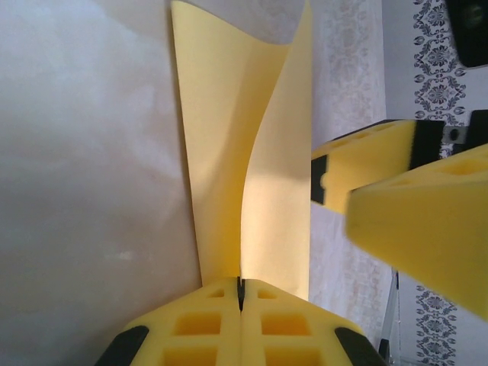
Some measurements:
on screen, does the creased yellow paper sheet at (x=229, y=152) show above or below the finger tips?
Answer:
above
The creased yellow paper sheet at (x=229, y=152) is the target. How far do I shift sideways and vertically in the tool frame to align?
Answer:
left: 4 mm, then up: 36 mm
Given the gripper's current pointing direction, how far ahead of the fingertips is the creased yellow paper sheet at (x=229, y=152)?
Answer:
31 mm
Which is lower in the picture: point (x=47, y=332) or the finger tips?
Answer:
point (x=47, y=332)
